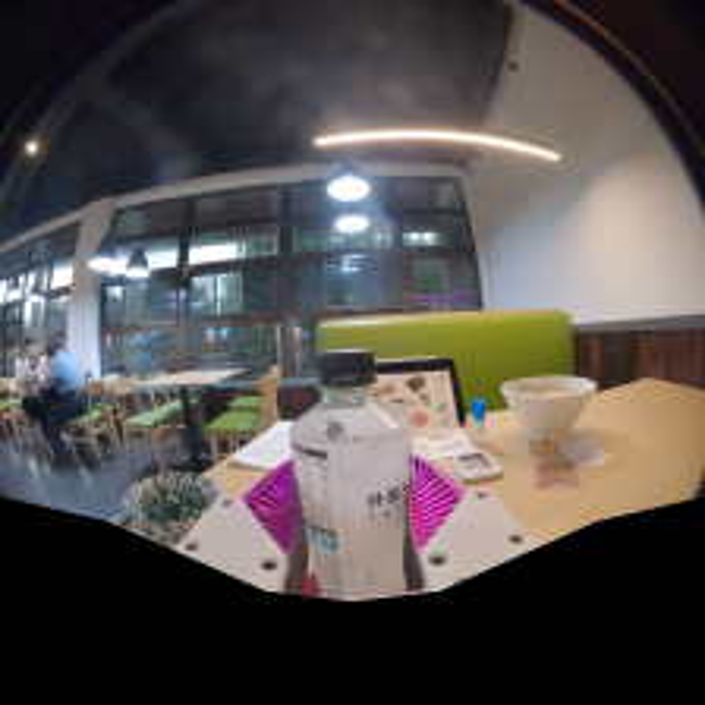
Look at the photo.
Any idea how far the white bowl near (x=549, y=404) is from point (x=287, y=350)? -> 2.79m.
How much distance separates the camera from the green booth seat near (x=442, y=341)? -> 1.17m.
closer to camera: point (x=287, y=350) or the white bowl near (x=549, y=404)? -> The white bowl near (x=549, y=404).
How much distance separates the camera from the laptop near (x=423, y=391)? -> 0.67m.
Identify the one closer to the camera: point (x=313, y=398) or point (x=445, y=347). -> Point (x=445, y=347).
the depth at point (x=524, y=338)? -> 1.12m.
